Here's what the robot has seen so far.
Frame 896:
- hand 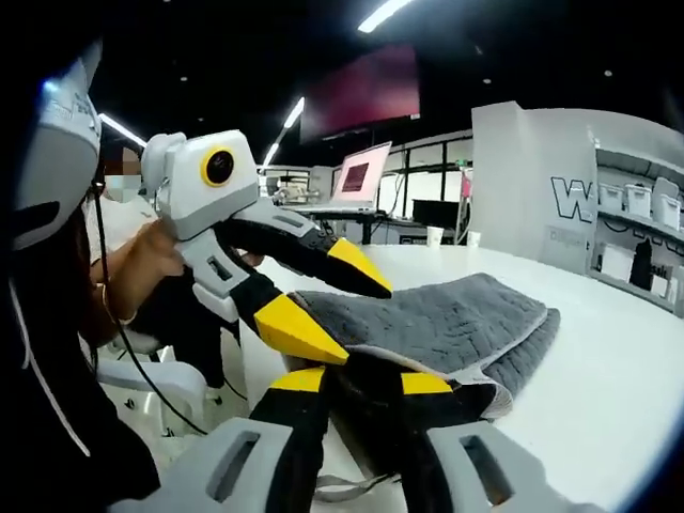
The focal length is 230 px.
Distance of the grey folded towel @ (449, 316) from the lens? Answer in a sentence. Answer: The range from the camera to the grey folded towel @ (449, 316) is 20.5 centimetres.
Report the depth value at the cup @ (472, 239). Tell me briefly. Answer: The cup @ (472, 239) appears at a camera distance of 100.7 centimetres.
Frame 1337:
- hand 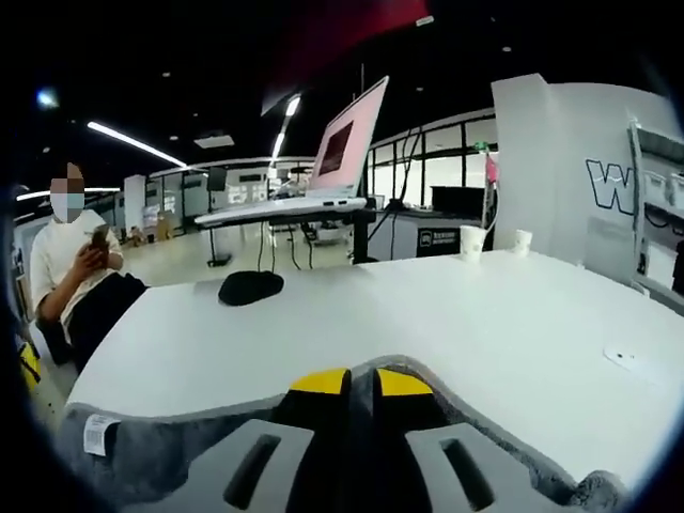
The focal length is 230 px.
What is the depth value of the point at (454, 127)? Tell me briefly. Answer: The depth of the point at (454, 127) is 307.6 centimetres.
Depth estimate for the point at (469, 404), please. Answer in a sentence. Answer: The estimated depth of the point at (469, 404) from the camera is 12.7 centimetres.
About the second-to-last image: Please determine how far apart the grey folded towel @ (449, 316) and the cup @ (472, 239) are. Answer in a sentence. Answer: The grey folded towel @ (449, 316) and the cup @ (472, 239) sit about 96.1 centimetres from each other.
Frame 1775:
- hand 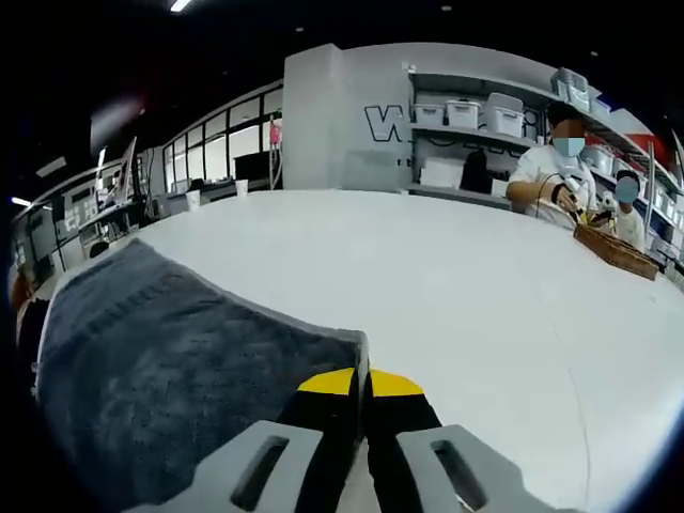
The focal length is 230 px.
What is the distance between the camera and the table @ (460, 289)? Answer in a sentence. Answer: The distance from the camera to the table @ (460, 289) comes out to 22.9 centimetres.
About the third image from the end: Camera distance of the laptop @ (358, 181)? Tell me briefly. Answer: The laptop @ (358, 181) is at a depth of 80.0 centimetres.
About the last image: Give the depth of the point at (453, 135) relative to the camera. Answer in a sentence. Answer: Along the camera's viewing axis, the point at (453, 135) is 175.9 centimetres out.
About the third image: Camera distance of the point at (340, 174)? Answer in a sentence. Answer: The point at (340, 174) has a depth from the camera of 252.3 centimetres.
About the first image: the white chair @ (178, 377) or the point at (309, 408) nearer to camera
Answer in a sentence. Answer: Of the white chair @ (178, 377) and the point at (309, 408), nearest the camera position is the point at (309, 408).
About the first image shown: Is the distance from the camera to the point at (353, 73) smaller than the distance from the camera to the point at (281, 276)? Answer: Nope.
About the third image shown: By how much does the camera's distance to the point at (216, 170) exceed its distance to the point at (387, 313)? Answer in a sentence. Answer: The additional distance from the camera to the point at (216, 170), beyond the point at (387, 313), is 377.7 centimetres.
